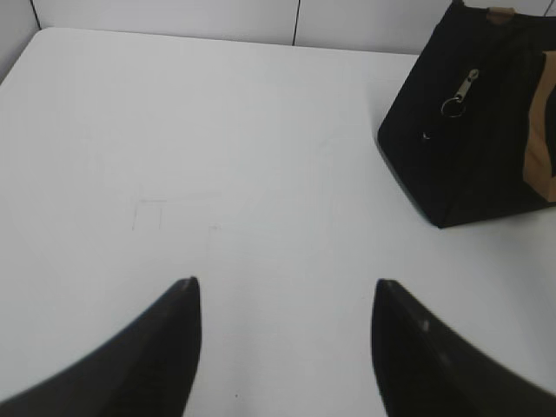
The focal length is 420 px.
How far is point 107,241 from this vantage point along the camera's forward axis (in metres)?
0.430

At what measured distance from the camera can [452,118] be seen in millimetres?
409

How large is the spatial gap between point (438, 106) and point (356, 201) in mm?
135

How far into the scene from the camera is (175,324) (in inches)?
3.70

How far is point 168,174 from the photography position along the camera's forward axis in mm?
500

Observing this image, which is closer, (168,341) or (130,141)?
(168,341)

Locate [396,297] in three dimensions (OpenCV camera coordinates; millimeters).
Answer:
(28, 25, 105)

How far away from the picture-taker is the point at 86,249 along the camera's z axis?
422 mm

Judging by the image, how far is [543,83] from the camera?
1.151 ft

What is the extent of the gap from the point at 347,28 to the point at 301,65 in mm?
105

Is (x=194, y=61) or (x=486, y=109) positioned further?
(x=194, y=61)

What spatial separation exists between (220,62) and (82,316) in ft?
1.461

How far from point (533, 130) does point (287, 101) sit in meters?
0.331

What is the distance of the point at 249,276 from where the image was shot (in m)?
0.414

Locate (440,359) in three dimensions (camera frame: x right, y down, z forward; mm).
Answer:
(29, 30, 79)

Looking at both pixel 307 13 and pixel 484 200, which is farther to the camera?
pixel 307 13

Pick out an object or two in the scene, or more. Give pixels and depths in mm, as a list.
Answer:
- zipper (460, 95): 391 mm

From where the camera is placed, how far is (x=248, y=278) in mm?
412
